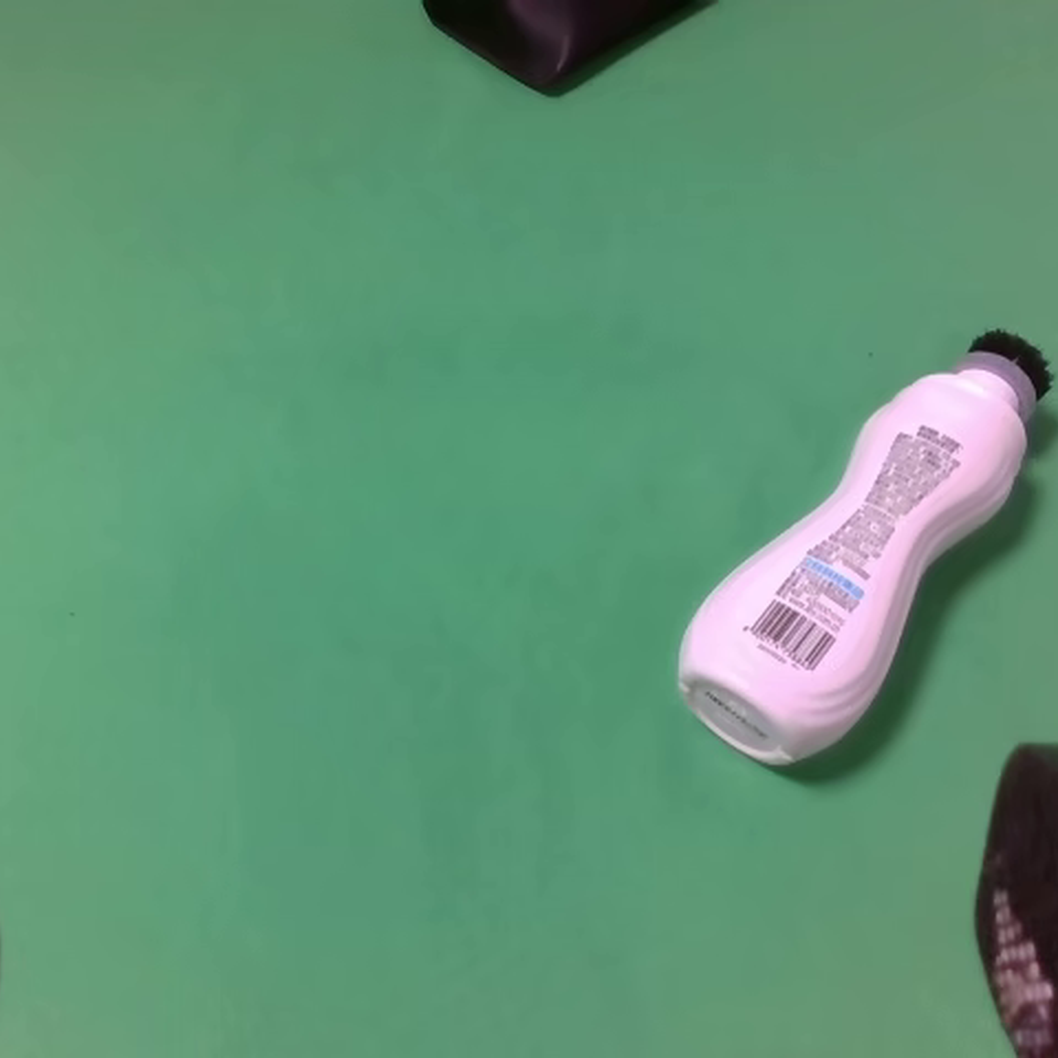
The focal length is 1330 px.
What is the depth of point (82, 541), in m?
0.40
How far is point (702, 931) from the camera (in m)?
0.34
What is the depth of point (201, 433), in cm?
41.9
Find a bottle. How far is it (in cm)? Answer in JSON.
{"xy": [794, 640], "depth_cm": 33.8}
